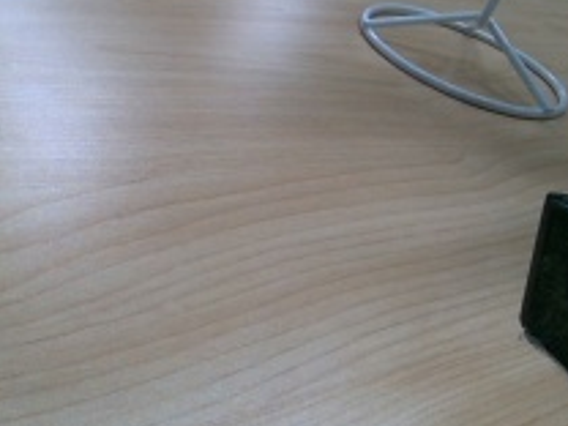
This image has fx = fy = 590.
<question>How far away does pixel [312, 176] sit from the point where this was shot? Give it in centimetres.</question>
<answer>about 23.6 cm</answer>
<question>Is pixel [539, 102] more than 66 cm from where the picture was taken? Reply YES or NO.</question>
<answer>NO</answer>
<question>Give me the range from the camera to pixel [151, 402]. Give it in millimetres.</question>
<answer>about 135 mm</answer>
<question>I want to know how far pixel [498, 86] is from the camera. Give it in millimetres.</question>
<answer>about 397 mm</answer>
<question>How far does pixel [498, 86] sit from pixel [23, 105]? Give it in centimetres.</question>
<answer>about 30.1 cm</answer>
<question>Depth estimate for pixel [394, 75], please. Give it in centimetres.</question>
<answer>about 34.8 cm</answer>
